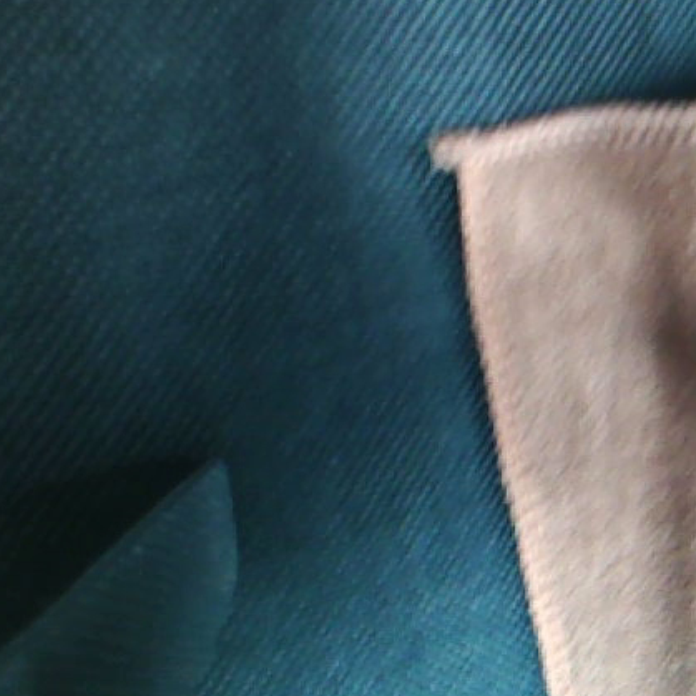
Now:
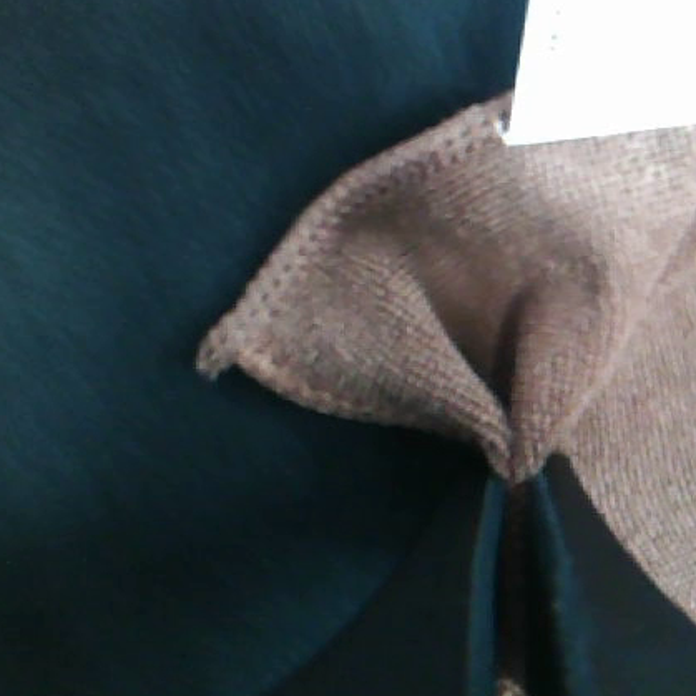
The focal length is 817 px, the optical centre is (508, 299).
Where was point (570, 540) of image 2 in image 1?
on the gripper
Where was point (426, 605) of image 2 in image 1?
on the gripper
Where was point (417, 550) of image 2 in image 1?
on the gripper
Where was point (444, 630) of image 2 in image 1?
on the gripper
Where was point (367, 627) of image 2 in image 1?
on the gripper
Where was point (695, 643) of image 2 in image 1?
on the gripper
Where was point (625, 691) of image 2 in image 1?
on the gripper
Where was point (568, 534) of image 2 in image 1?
on the gripper
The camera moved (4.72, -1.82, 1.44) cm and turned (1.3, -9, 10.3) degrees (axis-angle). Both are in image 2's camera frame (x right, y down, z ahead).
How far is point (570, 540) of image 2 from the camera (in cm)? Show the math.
Match in image 1: it moves with the camera, so can't triangulate
Depth by eye ~ 9.1 cm
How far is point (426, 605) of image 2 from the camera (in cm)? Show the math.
Match in image 1: it moves with the camera, so can't triangulate
Depth by eye ~ 7.8 cm
